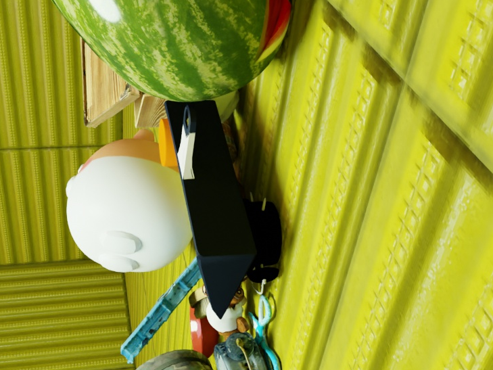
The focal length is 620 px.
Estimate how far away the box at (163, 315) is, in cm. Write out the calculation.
Opposite edges: (198, 264), (123, 357)
True size ≈ 20.1 cm
Apparent size = √((198 - 123)² + (357 - 264)²) = 119 px
Depth = focal length × true size / apparent size = 620 × 20.1 / 119 = 104.7 cm
